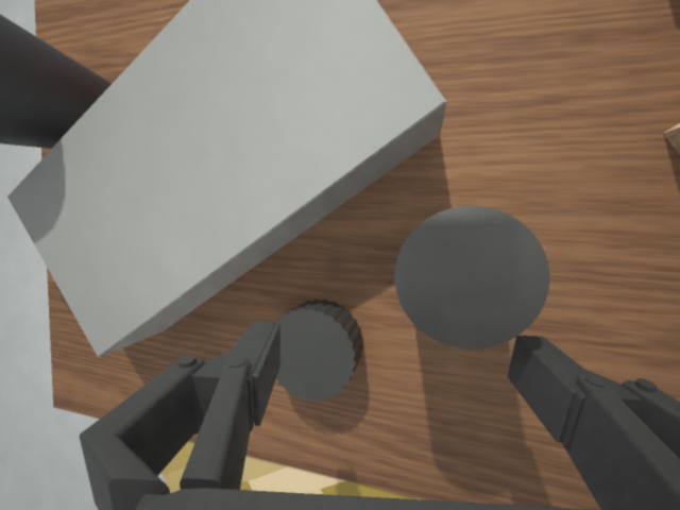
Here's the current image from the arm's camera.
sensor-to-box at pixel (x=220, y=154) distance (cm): 16.2
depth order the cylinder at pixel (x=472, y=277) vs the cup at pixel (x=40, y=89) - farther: cup
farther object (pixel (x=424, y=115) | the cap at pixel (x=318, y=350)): cap at pixel (x=318, y=350)
